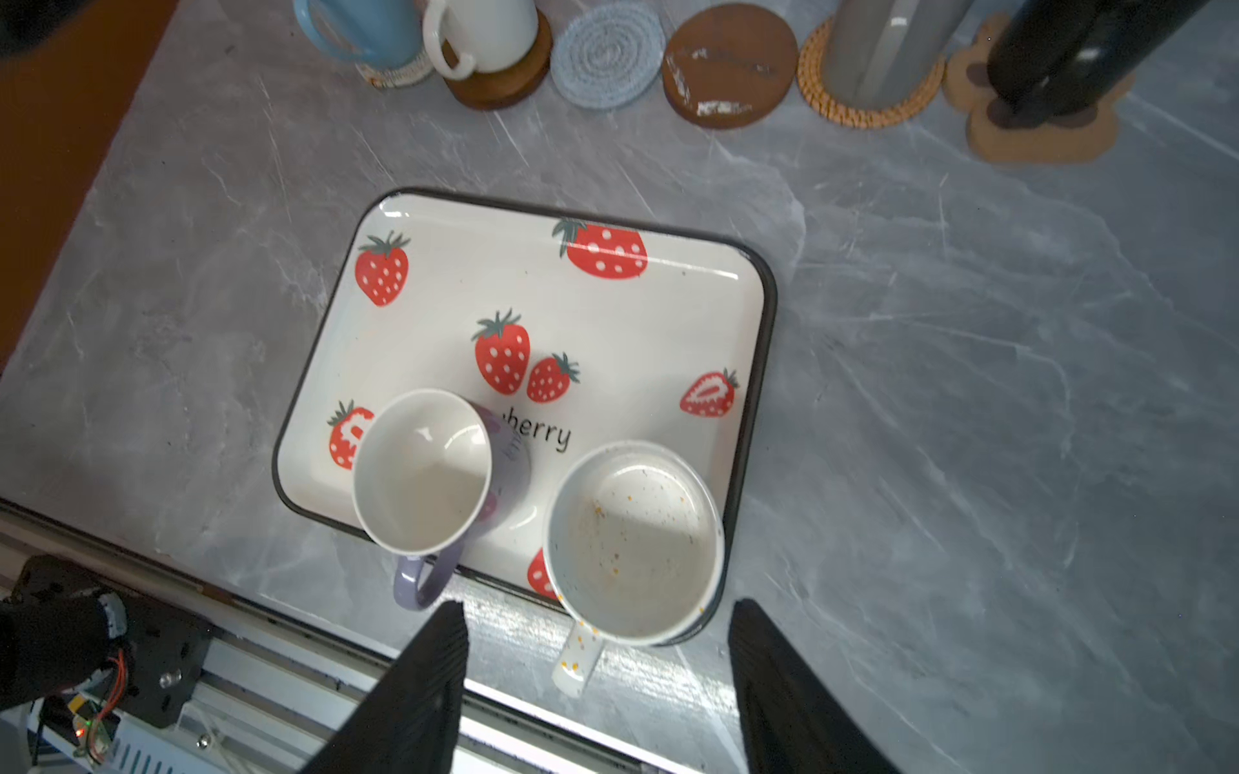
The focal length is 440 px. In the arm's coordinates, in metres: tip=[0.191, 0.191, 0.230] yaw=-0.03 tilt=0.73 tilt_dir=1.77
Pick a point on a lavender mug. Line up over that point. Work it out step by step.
Lavender mug: at (423, 469)
Where the gripper would land: (660, 530)
Offset right in the picture ≈ -0.164 m
Offset up in the picture ≈ 0.037 m
Picture right, in the arm's axes = (cos(yaw), sin(yaw)) = (cos(-0.03), sin(-0.03)) = (1.000, -0.030)
Picture up, in the arm's axes = (-sin(yaw), cos(yaw)) = (0.030, 1.000)
Move = offset right · picture right + offset up · picture up = -0.164 · (1.000, -0.030) + 0.037 · (0.030, 1.000) = (-0.163, 0.042) m
Target = tip + move = (0.191, 0.191) + (-0.163, 0.042) = (0.028, 0.233) m
Length of the move = √((-0.163)² + 0.042²) = 0.168 m
Lined up already (within 0.02 m)? 0.168 ≥ 0.02, so no
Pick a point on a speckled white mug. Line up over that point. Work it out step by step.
Speckled white mug: at (633, 539)
Where the gripper would land: (660, 530)
Offset right in the picture ≈ -0.019 m
Offset up in the picture ≈ -0.007 m
Picture right, in the arm's axes = (cos(yaw), sin(yaw)) = (cos(-0.03), sin(-0.03)) = (1.000, -0.030)
Picture up, in the arm's axes = (-sin(yaw), cos(yaw)) = (0.030, 1.000)
Move = offset right · picture right + offset up · picture up = -0.019 · (1.000, -0.030) + (-0.007) · (0.030, 1.000) = (-0.019, -0.006) m
Target = tip + move = (0.191, 0.191) + (-0.019, -0.006) = (0.172, 0.185) m
Length of the move = √((-0.019)² + (-0.006)²) = 0.01992 m
Lined up already (within 0.02 m)? 0.01992 < 0.02, so yes
